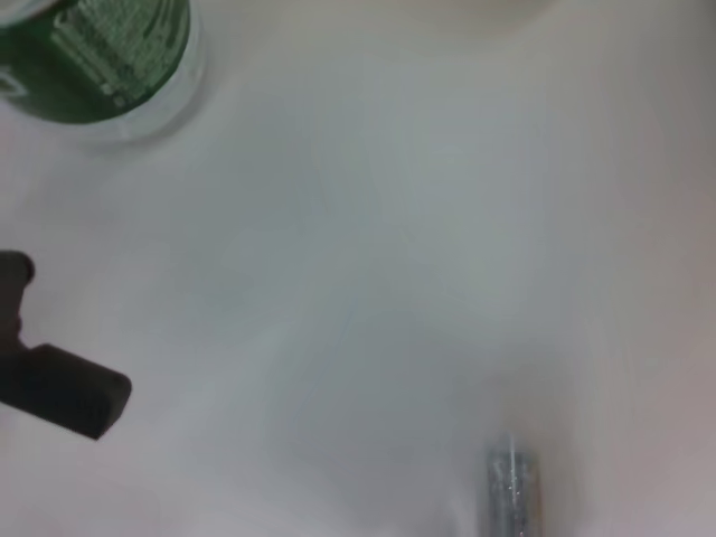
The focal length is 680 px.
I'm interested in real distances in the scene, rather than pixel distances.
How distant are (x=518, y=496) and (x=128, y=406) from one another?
114 mm

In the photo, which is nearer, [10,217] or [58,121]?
[58,121]

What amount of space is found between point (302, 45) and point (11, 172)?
9.5cm

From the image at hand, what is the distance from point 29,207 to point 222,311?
65mm

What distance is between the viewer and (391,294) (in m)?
0.20

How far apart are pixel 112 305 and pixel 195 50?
77mm

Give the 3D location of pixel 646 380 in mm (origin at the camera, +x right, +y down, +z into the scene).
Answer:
(82, 32, 199)

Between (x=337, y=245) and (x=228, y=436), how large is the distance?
64mm

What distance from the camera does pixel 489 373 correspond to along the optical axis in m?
0.20

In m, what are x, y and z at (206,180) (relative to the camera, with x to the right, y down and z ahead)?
(-0.048, -0.027, 0.205)

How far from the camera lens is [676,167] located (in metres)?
0.21

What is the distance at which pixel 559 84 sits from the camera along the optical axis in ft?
0.69

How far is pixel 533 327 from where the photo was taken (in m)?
0.20

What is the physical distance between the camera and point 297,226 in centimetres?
20.3

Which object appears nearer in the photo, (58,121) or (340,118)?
(58,121)

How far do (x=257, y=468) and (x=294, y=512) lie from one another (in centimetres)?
1.6

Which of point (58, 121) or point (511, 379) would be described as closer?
point (58, 121)

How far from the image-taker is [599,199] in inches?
8.08

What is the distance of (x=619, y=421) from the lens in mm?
198

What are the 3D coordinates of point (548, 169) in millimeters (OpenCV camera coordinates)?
(56, -31, 206)

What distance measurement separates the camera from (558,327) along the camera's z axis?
0.20 metres
